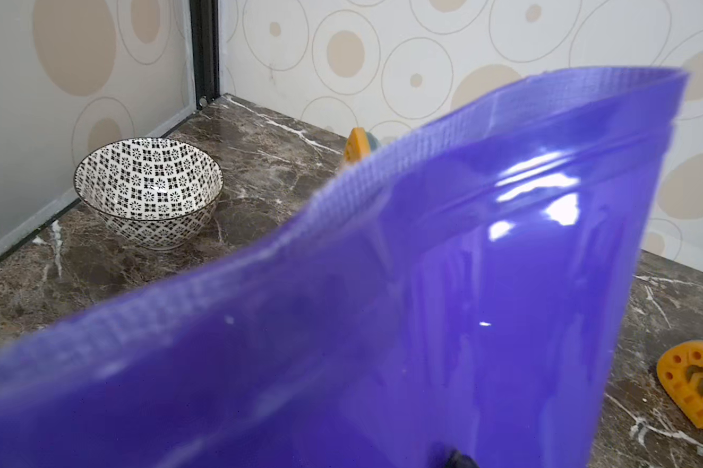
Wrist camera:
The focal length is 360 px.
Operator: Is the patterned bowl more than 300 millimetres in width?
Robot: No
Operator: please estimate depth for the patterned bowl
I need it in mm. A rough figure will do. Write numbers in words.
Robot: Three hundred fifty-seven millimetres
